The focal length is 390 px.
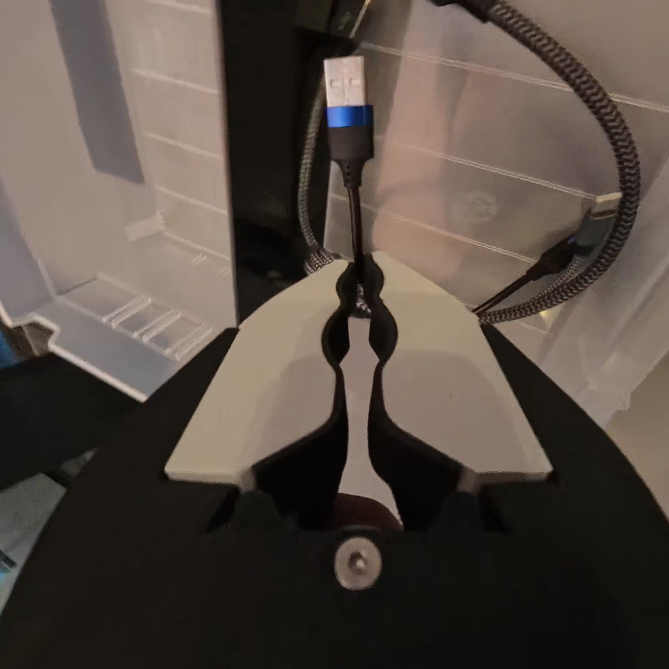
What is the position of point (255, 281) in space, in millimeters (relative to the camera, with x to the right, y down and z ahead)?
(-33, -25, 170)

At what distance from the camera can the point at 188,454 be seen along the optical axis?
7.0 cm

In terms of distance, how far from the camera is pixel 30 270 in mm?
227

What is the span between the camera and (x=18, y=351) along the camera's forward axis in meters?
3.218

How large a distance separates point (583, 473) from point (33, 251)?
0.882 ft

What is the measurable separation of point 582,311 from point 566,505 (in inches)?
5.47

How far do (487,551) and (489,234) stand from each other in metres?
0.150

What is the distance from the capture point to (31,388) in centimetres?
74.9

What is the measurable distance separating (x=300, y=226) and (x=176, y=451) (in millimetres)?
136

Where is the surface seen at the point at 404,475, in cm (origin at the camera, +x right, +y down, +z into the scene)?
(1.3, 2.4, 7.3)

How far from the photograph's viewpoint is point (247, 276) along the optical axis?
163mm

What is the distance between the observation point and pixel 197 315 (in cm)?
23.9

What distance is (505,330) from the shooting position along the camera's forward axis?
19.9 centimetres

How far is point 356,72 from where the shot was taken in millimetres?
103

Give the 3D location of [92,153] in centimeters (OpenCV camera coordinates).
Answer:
(-16.6, -12.8, 27.0)

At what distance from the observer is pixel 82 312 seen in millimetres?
237

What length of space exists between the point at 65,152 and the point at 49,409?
30.39 inches
